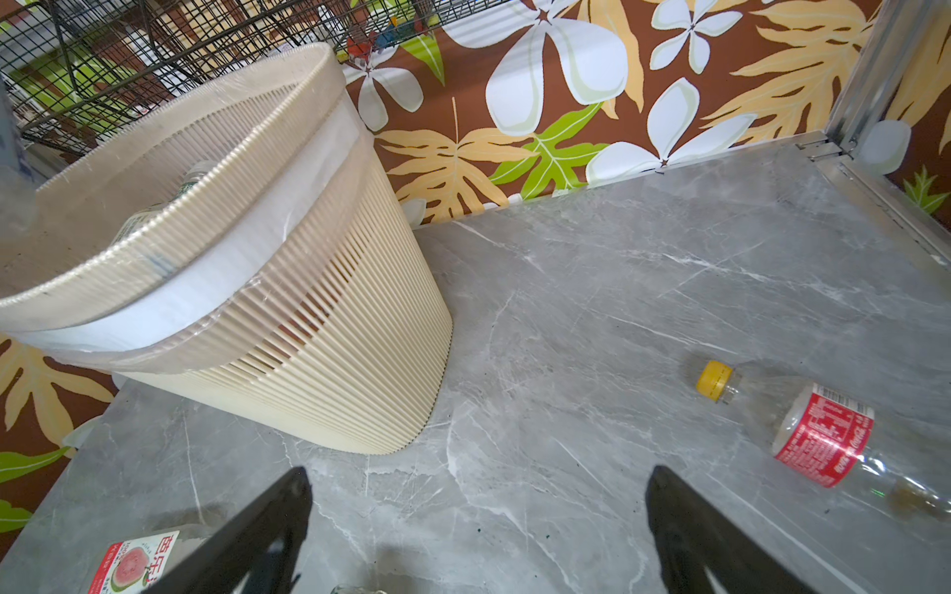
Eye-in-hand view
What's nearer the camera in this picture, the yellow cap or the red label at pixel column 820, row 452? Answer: The red label.
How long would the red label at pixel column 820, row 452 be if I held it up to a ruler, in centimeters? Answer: 5 centimetres.
